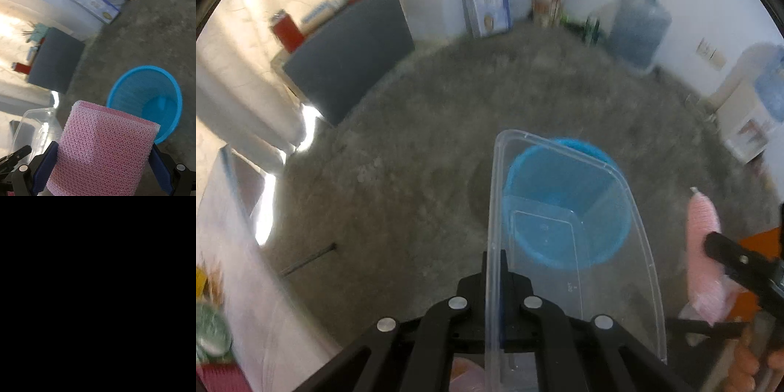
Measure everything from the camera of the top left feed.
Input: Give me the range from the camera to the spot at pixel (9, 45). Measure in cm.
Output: around 96.2 cm
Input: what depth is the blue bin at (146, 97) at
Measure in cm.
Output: around 46.0 cm
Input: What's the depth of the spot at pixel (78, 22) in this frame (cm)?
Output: around 102.8 cm
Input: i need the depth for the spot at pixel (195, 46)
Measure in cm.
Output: around 40.9 cm
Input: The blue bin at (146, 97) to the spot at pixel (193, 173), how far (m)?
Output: around 0.429 m
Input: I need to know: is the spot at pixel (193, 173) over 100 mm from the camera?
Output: no
